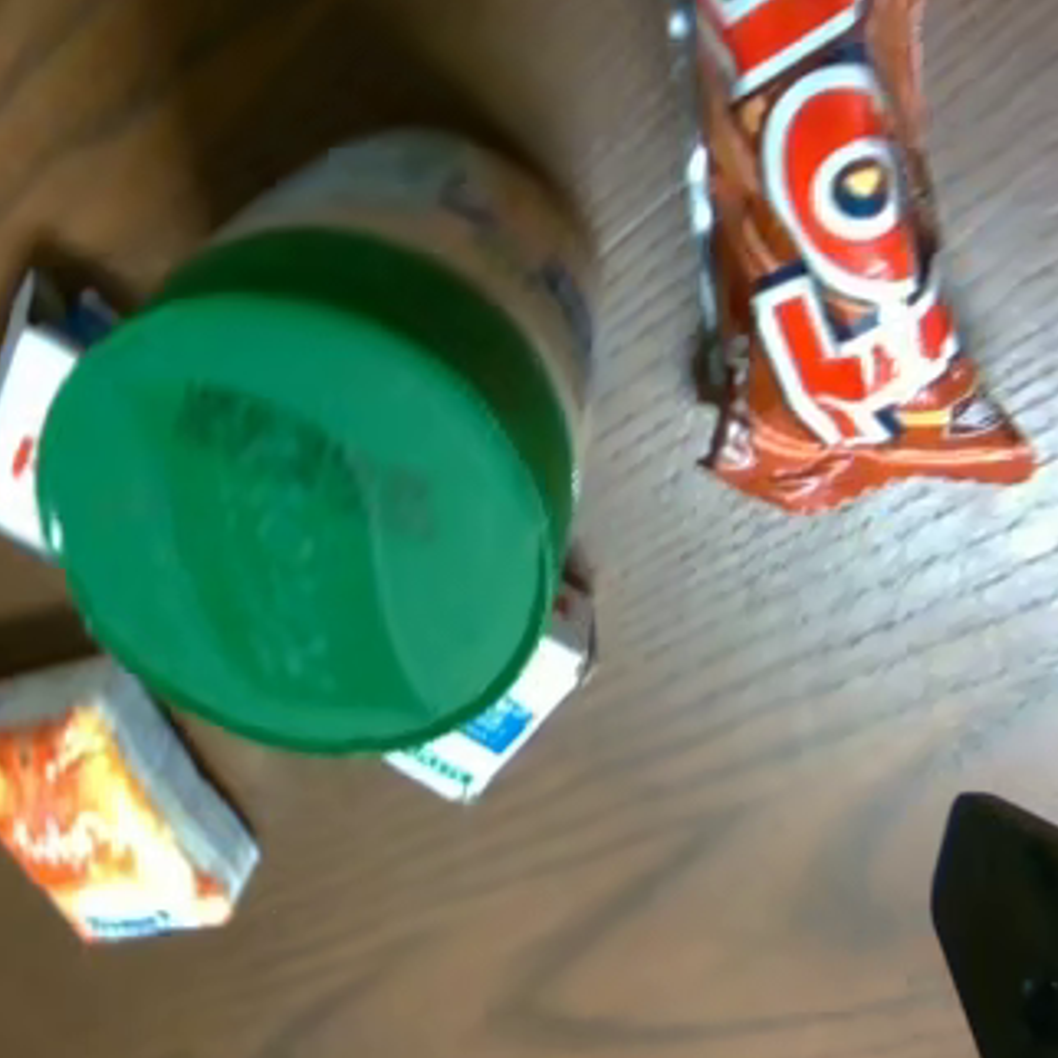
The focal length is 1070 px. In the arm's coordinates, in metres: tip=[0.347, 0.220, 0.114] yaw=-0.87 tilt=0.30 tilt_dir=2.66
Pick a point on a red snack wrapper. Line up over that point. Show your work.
Red snack wrapper: pixel (836, 218)
Where the gripper would land: (459, 662)
Gap right in the picture: about 0.038 m
Gap up in the picture: about 0.042 m
Picture right, in the arm's axes = (cos(yaw), sin(yaw)) = (cos(-0.87), sin(-0.87)) = (0.645, -0.764)
Picture up, in the arm's axes = (-sin(yaw), cos(yaw)) = (0.764, 0.645)
Move = gap right * picture right + gap up * picture up = 0.038 * (0.645, -0.764) + 0.042 * (0.764, 0.645) = (0.057, -0.002) m
New position = tip + move = (0.347, 0.220) + (0.057, -0.002) = (0.404, 0.218) m
Distance to move = sqrt(0.057^2 + (-0.002)^2) = 0.057 m
Lined up before moving (within 0.02 m)? 0.057 >= 0.02, so no
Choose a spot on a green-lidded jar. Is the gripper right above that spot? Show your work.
Green-lidded jar: pixel (307, 481)
Where the gripper would land: (459, 662)
Gap right in the picture: about -0.018 m
Gap up in the picture: about 0.022 m
Picture right, in the arm's axes = (cos(yaw), sin(yaw)) = (cos(-0.87), sin(-0.87)) = (0.645, -0.764)
Picture up, in the arm's axes = (-sin(yaw), cos(yaw)) = (0.764, 0.645)
Move = gap right * picture right + gap up * picture up = -0.018 * (0.645, -0.764) + 0.022 * (0.764, 0.645) = (0.005, 0.028) m
New position = tip + move = (0.347, 0.220) + (0.005, 0.028) = (0.352, 0.248) m
Distance to move = sqrt(0.005^2 + 0.028^2) = 0.028 m
Lined up (within 0.02 m)? 0.028 >= 0.02, so no
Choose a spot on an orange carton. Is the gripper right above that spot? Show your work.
Orange carton: pixel (93, 800)
Where the gripper would land: (459, 662)
Gap right in the picture: about -0.094 m
Gap up in the picture: about -0.104 m
Picture right, in the arm's axes = (cos(yaw), sin(yaw)) = (cos(-0.87), sin(-0.87)) = (0.645, -0.764)
Picture up, in the arm's axes = (-sin(yaw), cos(yaw)) = (0.764, 0.645)
Move = gap right * picture right + gap up * picture up = -0.094 * (0.645, -0.764) + (-0.104) * (0.764, 0.645) = (-0.140, 0.005) m
New position = tip + move = (0.347, 0.220) + (-0.140, 0.005) = (0.207, 0.225) m
Distance to move = sqrt((-0.140)^2 + 0.005^2) = 0.140 m
Lined up (within 0.02 m)? 0.140 >= 0.02, so no
